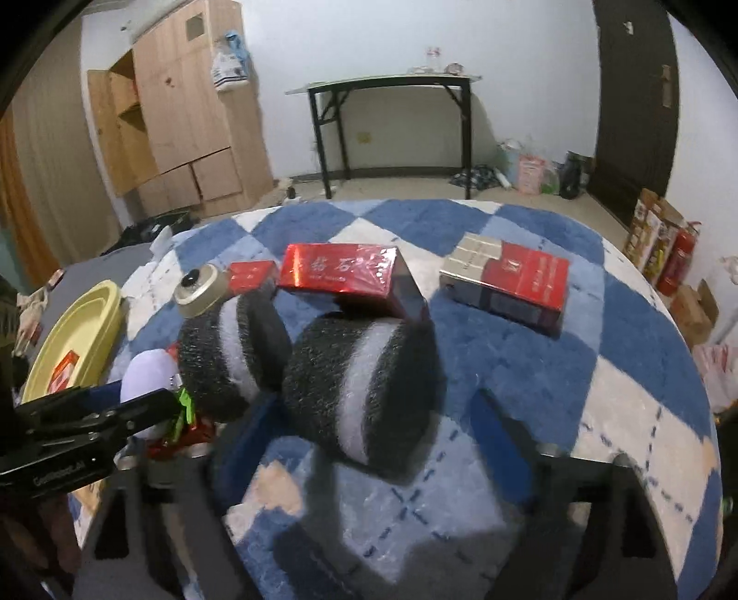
From where the picture was taken, the surface at (216, 379) is about 12.1 centimetres away.
Along the camera's viewing axis, the surface at (499, 505) is 10.8 centimetres out.
The range from the camera to the surface at (361, 460) is 10.5 centimetres.
Behind the surface at (578, 277), at a greater camera distance, sits the surface at (572, 127), by 109.1 centimetres.
The estimated depth of the surface at (387, 145) from the camera is 168.0 centimetres.
Looking through the camera, the surface at (443, 132) is about 155.2 centimetres away.
